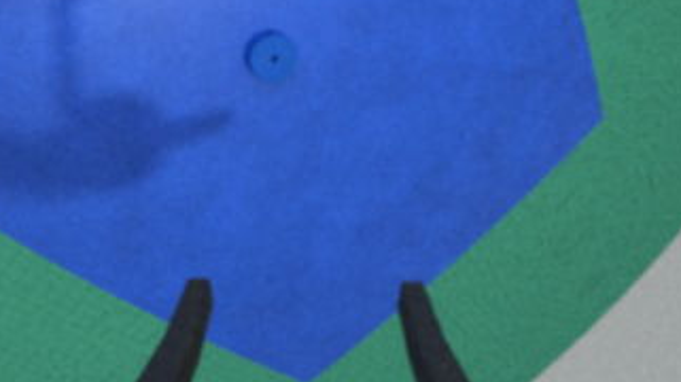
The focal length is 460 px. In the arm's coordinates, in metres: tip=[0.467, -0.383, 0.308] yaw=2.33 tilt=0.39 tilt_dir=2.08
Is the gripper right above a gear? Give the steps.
Gear: at (270, 56)
Spot straight below the gripper: (189, 71)
Error right in the image ≈ 0.071 m
Error up in the image ≈ 0.011 m
Image right, in the arm's axes = (cos(yaw), sin(yaw)) = (cos(2.33), sin(2.33)) = (-0.688, 0.725)
Image up, in the arm's axes = (-sin(yaw), cos(yaw)) = (-0.725, -0.688)
Move = error right · image right + error up · image up = 0.071 · (-0.688, 0.725) + 0.011 · (-0.725, -0.688) = (-0.057, 0.044) m
New position = tip + move = (0.467, -0.383) + (-0.057, 0.044) = (0.410, -0.339) m
Distance to move = √((-0.057)² + 0.044²) = 0.072 m
Lined up (within 0.02 m)? 0.072 ≥ 0.02, so no
